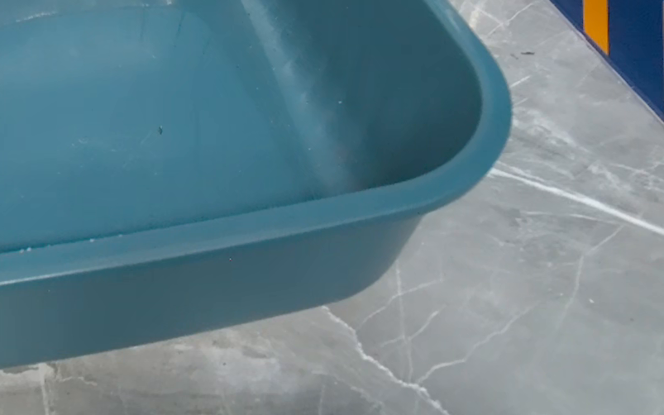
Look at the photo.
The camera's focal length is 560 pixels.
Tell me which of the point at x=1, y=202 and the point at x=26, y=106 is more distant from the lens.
point at x=26, y=106
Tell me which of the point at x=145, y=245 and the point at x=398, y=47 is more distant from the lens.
point at x=398, y=47
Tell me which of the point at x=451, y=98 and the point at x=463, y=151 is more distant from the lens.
point at x=451, y=98
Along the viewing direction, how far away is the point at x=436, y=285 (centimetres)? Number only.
22.1
